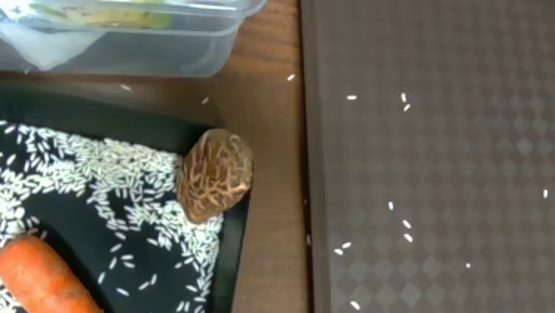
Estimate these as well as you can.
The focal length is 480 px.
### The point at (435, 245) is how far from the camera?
Approximately 12.8 in

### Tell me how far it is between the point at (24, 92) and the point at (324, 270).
Approximately 8.1 in

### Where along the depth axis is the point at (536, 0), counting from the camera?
Approximately 16.0 in

